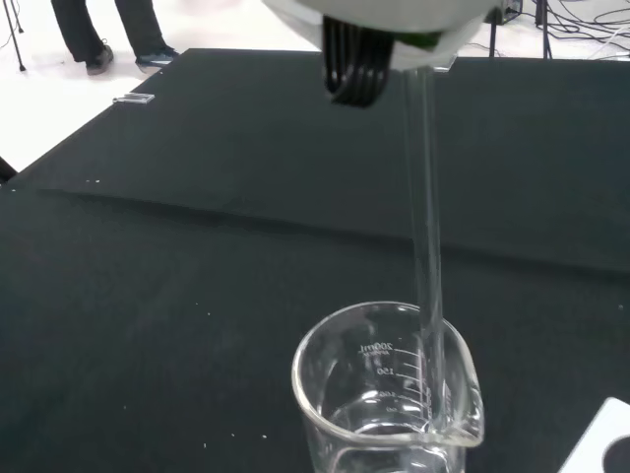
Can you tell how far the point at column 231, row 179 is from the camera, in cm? Its depth is about 52.9 cm.
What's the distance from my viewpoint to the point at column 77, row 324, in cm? Close to 40.6 cm.
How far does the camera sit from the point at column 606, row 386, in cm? 32.0 cm, roughly.
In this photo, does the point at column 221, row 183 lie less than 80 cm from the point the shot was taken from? Yes.
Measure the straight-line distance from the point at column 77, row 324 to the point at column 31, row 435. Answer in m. Roughly 0.084 m in a straight line.
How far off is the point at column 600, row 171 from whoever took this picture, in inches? It's 18.6 in away.
